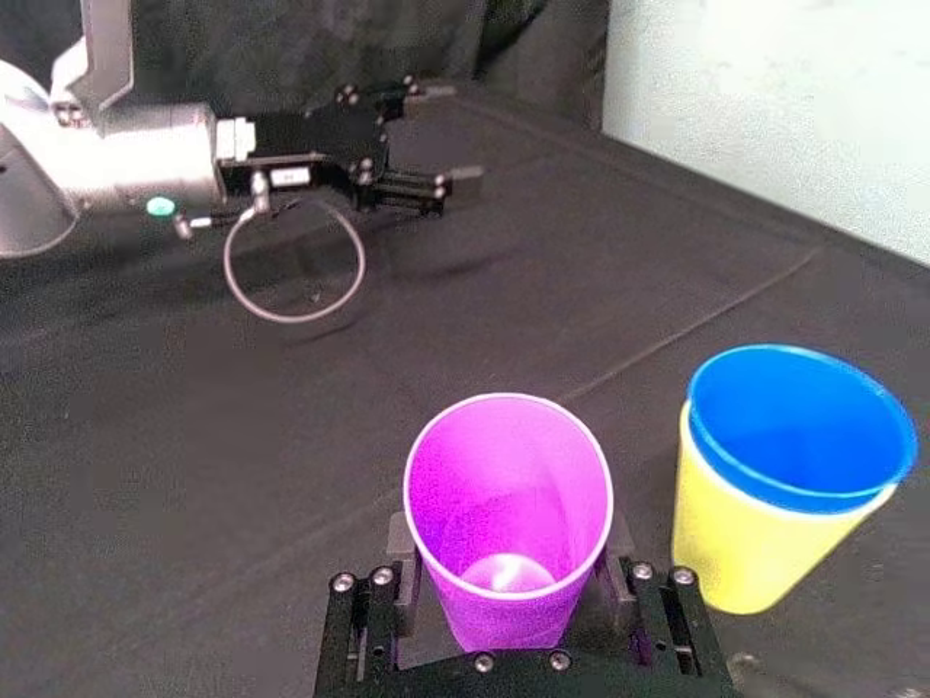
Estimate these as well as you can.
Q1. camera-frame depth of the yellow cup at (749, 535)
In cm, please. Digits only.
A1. 17.8

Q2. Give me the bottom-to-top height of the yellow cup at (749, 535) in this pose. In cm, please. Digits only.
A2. 9.5

